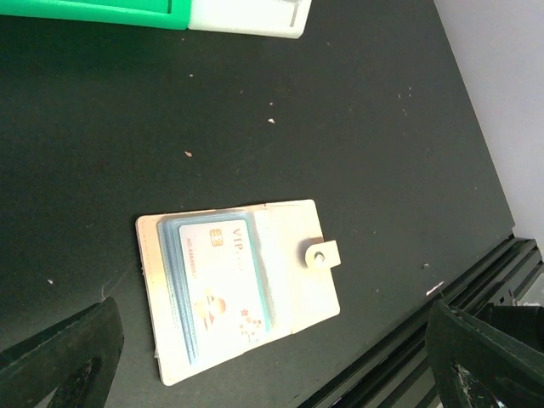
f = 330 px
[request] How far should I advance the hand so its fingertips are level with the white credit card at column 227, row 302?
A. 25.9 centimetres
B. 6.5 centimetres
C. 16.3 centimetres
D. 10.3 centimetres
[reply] D.
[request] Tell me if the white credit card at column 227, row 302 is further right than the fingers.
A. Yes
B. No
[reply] B.
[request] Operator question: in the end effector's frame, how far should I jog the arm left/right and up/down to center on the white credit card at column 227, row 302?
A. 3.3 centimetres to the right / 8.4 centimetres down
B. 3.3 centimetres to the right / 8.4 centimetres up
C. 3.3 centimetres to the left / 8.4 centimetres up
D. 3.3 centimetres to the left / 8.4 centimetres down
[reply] D.
